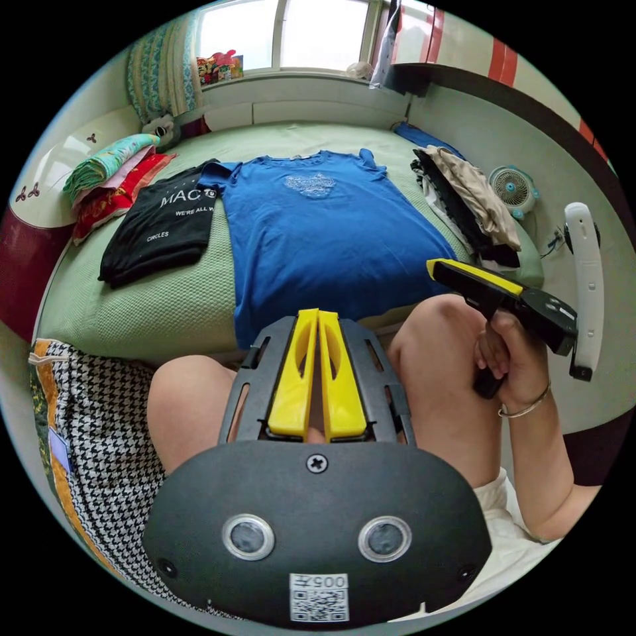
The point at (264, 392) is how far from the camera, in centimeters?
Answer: about 7.2 cm
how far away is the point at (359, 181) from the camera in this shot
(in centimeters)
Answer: about 47.5 cm
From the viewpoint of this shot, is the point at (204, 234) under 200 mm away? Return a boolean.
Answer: false
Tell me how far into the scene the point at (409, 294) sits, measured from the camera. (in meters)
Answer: about 0.385 m
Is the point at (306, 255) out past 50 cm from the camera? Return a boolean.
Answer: false
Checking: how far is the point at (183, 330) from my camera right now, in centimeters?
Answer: about 31.3 cm
